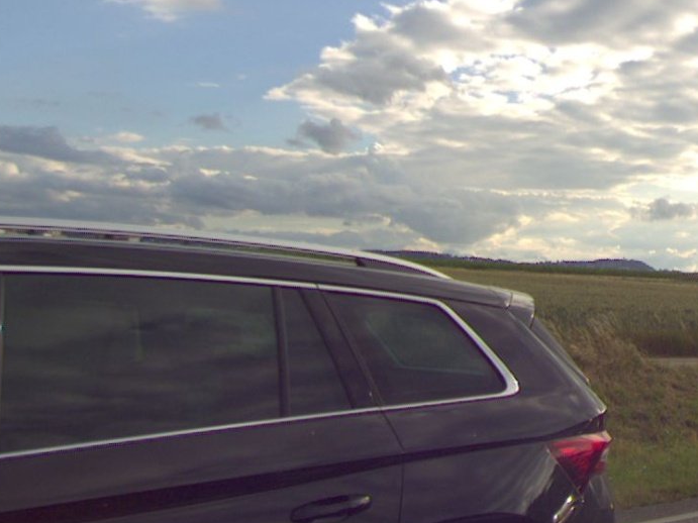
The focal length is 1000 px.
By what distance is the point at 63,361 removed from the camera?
8.13 ft

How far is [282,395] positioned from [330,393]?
0.42 feet

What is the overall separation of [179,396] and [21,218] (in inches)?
22.6

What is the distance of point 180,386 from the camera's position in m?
2.73

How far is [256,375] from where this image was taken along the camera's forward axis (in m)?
2.77

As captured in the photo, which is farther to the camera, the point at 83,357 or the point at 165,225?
the point at 165,225

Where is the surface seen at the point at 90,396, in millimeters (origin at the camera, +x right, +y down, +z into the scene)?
(-595, 309, 2513)

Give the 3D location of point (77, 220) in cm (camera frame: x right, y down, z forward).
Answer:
(-63, -9, 257)

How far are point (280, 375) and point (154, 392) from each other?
1.04 feet

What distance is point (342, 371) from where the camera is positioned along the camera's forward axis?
2.71 meters

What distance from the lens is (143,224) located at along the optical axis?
2734 mm

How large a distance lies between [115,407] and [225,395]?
0.28 metres

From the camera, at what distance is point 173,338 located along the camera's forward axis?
8.59ft

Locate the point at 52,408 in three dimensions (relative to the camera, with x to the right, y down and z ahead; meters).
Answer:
(-0.66, 0.33, 2.44)

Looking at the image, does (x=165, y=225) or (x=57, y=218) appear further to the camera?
(x=165, y=225)

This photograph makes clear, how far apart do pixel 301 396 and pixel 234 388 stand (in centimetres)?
17

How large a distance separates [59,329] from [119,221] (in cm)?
37

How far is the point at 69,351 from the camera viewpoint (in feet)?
8.20

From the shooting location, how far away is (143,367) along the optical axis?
8.74 feet

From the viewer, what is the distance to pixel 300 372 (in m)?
2.59
